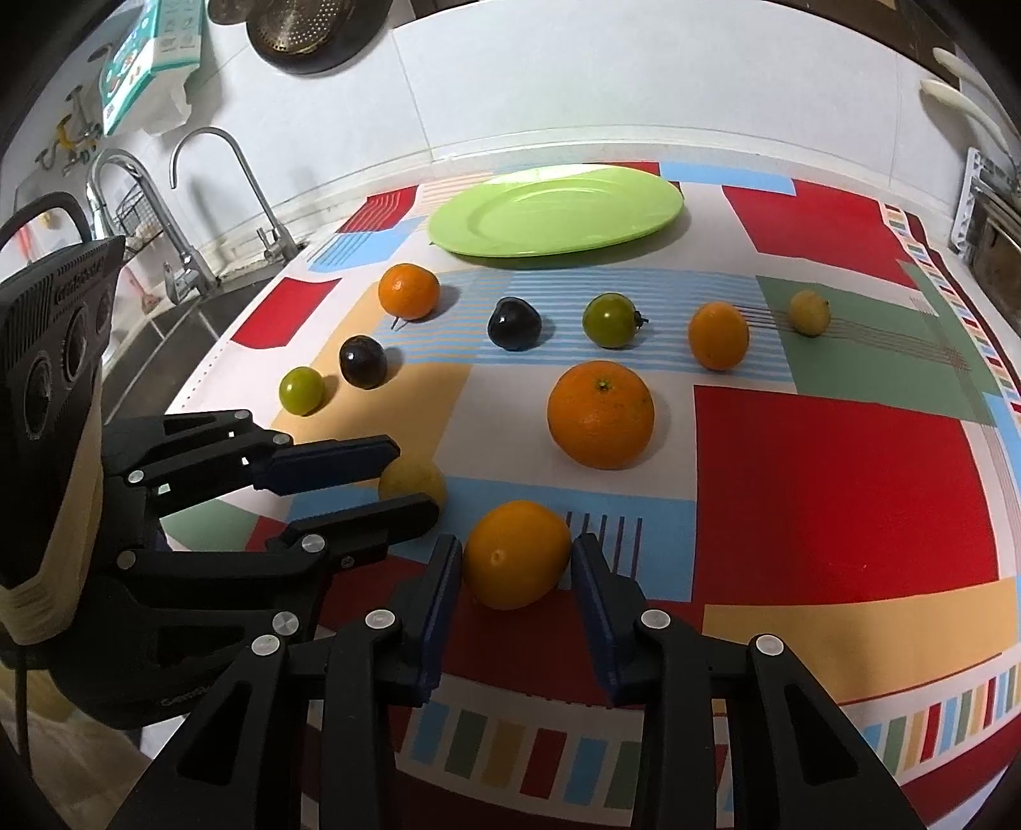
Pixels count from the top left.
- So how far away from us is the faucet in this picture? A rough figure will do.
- I'd say 351 mm.
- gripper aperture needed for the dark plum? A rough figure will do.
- Just about 27 mm.
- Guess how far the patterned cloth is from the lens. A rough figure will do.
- Around 125 mm.
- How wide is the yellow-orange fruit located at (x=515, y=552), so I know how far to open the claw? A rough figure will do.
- I'd say 31 mm.
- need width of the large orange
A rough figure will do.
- Close to 40 mm.
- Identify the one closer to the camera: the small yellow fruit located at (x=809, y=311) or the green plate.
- The closer one is the small yellow fruit.
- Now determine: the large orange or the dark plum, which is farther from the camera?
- The dark plum is more distant.
